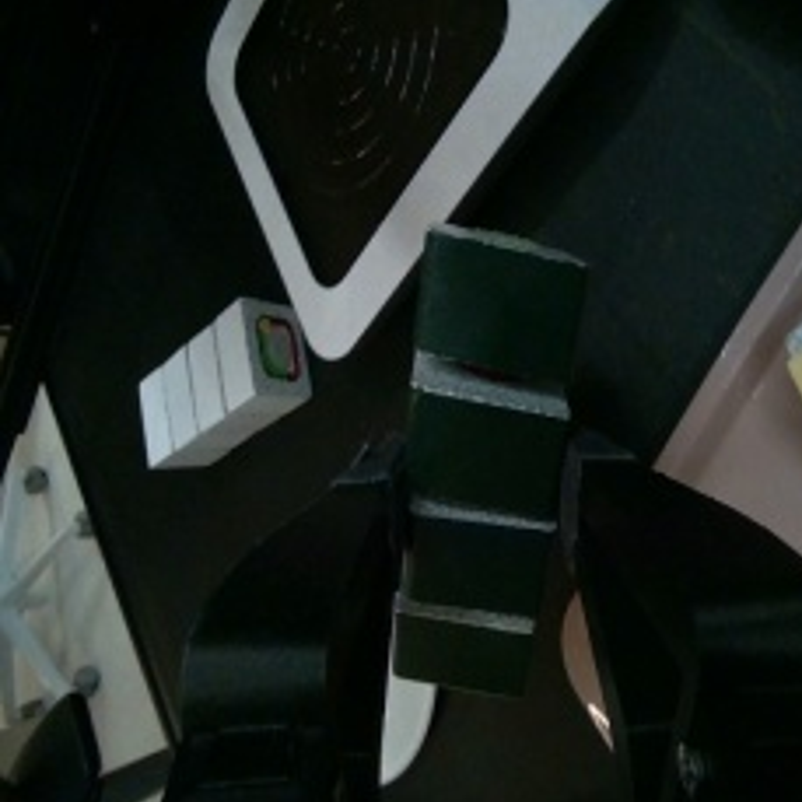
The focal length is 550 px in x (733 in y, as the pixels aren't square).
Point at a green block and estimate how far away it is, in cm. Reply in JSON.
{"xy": [492, 302], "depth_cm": 12.4}
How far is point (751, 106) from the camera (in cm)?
16.9
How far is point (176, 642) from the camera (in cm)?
32.4
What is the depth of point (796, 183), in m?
0.162
